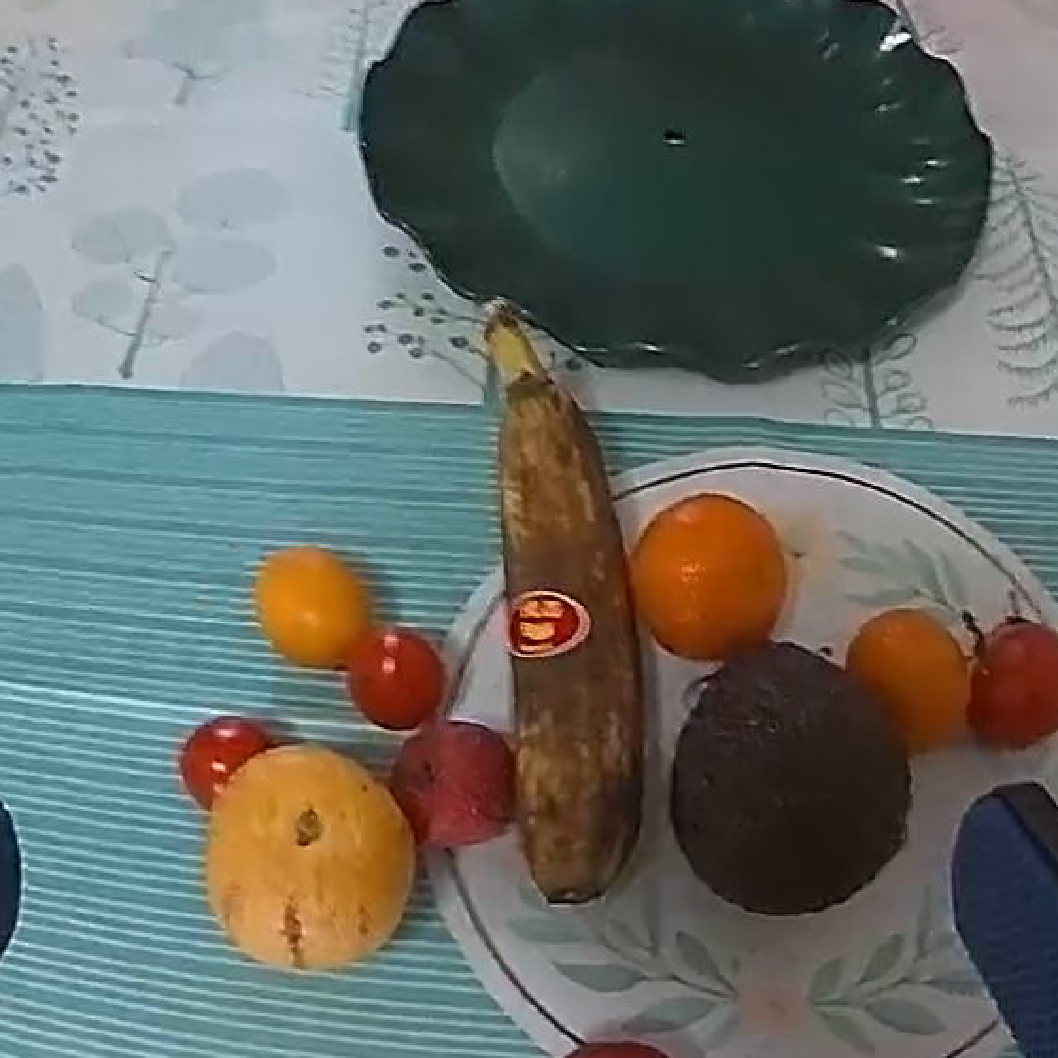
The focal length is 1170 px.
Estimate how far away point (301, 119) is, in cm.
46.5
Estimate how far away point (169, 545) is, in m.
0.359
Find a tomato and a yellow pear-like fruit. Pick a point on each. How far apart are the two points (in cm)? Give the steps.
Tomato: pixel (1026, 686), depth ≈ 29.5 cm
Yellow pear-like fruit: pixel (308, 856), depth ≈ 25.7 cm
Offset in the image plane ≈ 19.4 cm
Depth offset = 29.5 - 25.7 = 3.8 cm
Total distance = sqrt(offset in the image plane^2 + depth offset^2) = sqrt(19.4^2 + 3.8^2) = 19.8 cm
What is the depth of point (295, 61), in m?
0.489
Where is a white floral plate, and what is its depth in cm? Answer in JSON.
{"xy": [843, 1055], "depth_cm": 26.8}
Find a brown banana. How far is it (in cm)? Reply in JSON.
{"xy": [569, 648], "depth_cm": 29.9}
